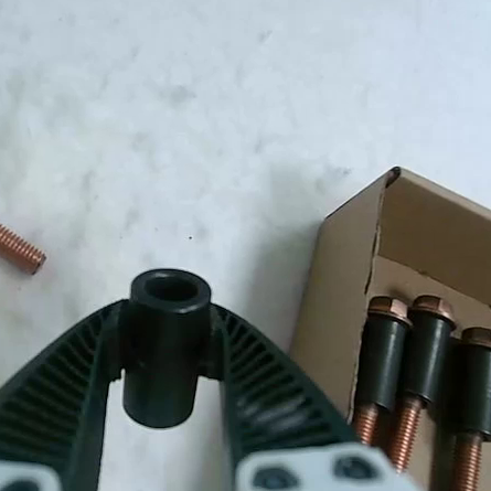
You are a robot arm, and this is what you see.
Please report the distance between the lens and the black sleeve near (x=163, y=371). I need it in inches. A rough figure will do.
5 inches
